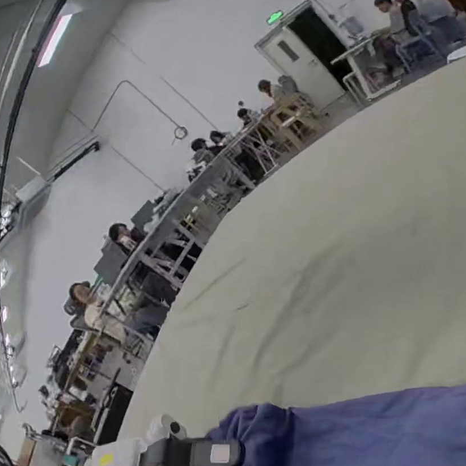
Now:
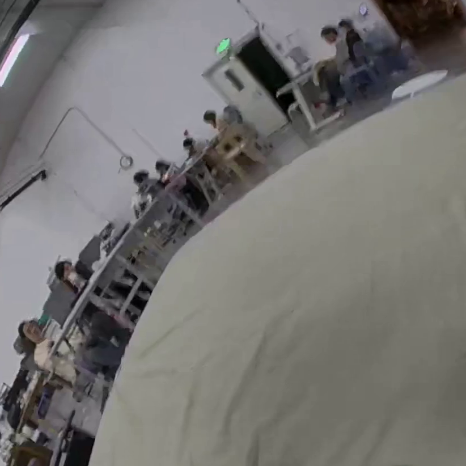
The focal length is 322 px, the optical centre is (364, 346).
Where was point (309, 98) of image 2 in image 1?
[364, 68]
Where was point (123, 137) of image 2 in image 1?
[176, 109]
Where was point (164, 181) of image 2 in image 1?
[218, 147]
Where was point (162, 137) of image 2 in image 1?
[217, 108]
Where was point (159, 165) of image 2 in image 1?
[214, 134]
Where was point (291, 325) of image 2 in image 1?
[330, 264]
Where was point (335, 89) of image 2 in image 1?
[392, 59]
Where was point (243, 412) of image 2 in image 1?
[273, 351]
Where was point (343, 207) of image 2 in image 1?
[391, 154]
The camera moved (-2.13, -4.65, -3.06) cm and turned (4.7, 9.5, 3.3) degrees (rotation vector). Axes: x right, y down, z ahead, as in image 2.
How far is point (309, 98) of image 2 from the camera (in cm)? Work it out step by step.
In image 1: (364, 68)
Lens distortion: too large to triangulate
Estimated depth ≈ 361.1 cm
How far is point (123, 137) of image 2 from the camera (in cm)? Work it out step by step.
In image 1: (176, 109)
Lens distortion: too large to triangulate
Estimated depth ≈ 478.8 cm
